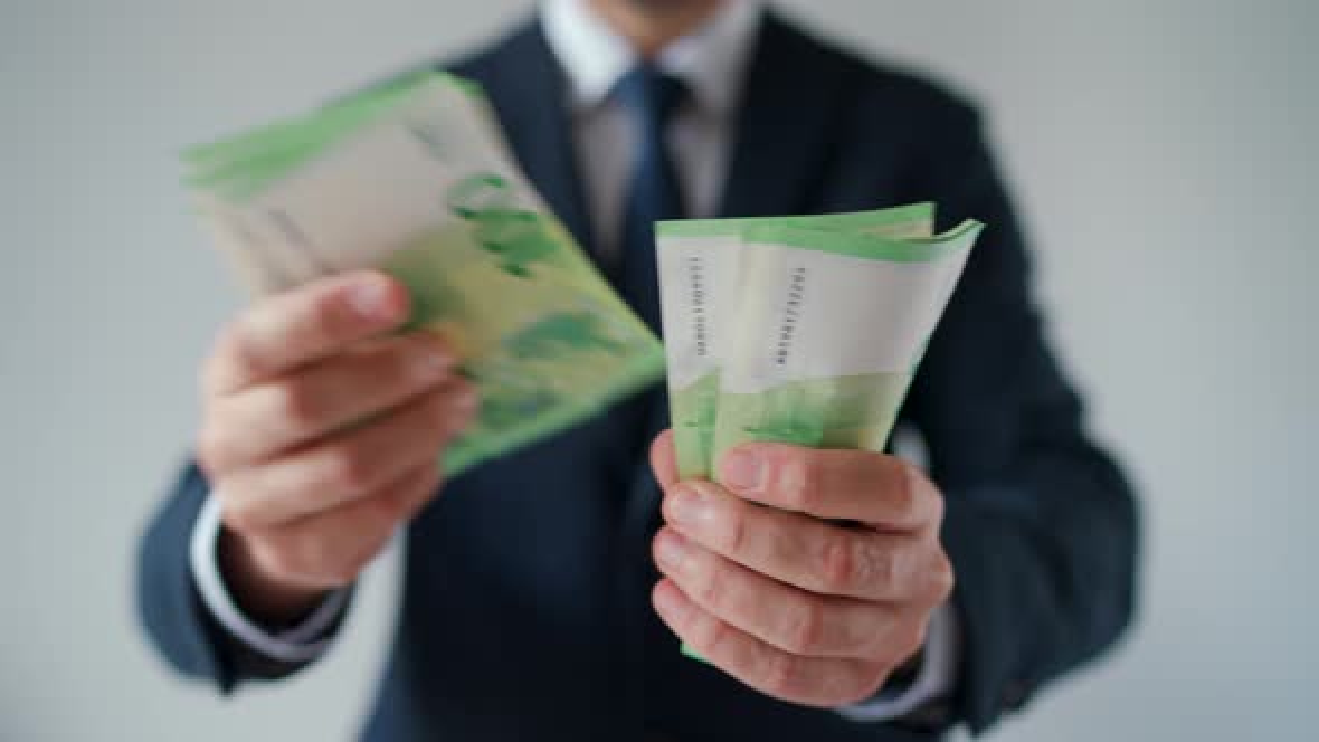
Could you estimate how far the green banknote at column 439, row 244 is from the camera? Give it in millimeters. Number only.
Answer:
282
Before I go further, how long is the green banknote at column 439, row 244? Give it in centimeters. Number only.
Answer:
14.5
